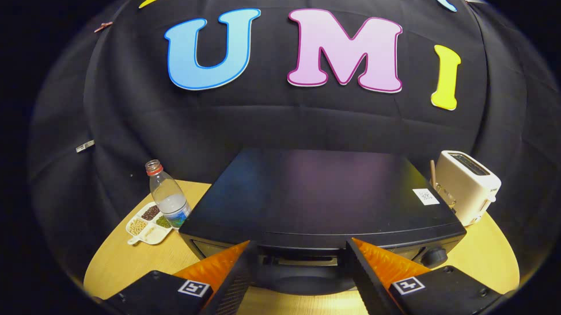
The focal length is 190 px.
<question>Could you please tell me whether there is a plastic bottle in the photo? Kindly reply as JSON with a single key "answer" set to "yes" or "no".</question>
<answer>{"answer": "yes"}</answer>
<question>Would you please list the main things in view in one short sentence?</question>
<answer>I can see a large black appliance, a bottle, a divided white dish of small items, a white toaster, colourful letters on a dark cloth, a table and two gripper fingers.</answer>
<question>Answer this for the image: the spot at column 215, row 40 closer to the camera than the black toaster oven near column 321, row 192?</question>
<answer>No.</answer>
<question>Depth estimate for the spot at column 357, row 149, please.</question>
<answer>Looks like 0.592 meters.</answer>
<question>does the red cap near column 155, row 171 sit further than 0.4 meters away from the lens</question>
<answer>No.</answer>
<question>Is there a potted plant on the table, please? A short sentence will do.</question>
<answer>No, there is no potted plant on the table.</answer>
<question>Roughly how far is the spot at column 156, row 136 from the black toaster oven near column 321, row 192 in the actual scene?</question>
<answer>About 0.670 meters apart.</answer>
